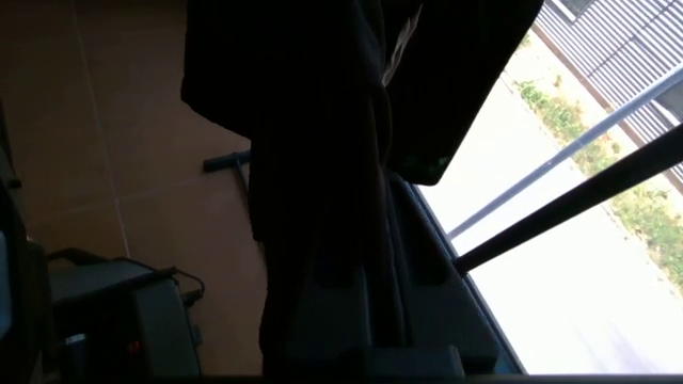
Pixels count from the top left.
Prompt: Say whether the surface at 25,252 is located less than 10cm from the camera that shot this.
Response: No

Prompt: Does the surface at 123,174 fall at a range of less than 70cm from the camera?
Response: No

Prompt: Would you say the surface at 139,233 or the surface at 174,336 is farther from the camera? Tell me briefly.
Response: Farther: the surface at 139,233

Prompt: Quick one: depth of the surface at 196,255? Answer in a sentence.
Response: That's 119.0cm.

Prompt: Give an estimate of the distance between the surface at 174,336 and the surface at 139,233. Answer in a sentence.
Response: My estimate is 50.1cm.

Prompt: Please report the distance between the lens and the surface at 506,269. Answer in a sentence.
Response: It's 128.2cm away.

